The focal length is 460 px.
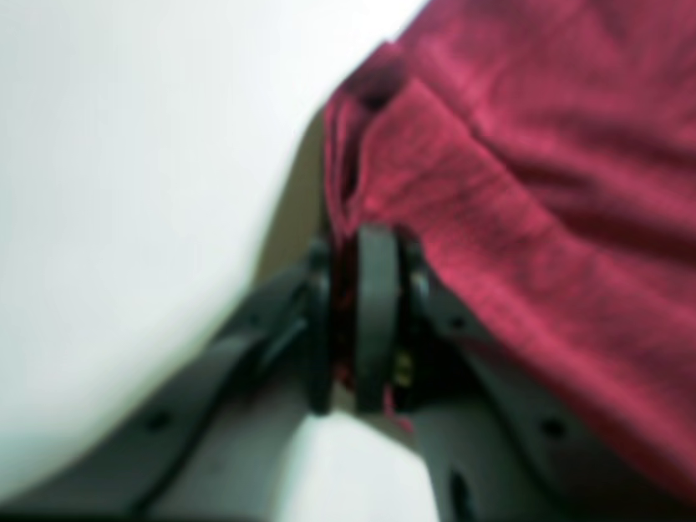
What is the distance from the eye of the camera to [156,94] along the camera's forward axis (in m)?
0.121

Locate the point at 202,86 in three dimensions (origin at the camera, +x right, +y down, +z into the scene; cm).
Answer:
(-3.9, -4.6, 12.3)

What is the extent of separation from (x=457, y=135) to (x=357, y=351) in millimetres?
67

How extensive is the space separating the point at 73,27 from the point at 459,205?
0.364 ft

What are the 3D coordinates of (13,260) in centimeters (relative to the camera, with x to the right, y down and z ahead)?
(-8.7, 0.0, 11.8)

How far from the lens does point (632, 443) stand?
154 millimetres

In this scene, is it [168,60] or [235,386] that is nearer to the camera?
[235,386]

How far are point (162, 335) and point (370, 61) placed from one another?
0.317 feet

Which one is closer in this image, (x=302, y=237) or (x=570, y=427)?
(x=570, y=427)

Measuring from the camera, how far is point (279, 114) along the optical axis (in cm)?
12.8

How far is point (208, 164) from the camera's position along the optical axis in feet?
0.411

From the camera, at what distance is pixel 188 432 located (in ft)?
0.199

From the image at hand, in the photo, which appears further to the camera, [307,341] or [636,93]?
[636,93]

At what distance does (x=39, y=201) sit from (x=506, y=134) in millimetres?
131

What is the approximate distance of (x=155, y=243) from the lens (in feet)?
0.409

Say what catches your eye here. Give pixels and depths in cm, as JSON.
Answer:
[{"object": "table", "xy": [20, 227], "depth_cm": 11.8}, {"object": "t-shirt", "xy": [646, 184], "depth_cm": 14.7}]

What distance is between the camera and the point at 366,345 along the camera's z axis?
0.102m

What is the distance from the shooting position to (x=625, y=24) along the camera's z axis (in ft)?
0.471
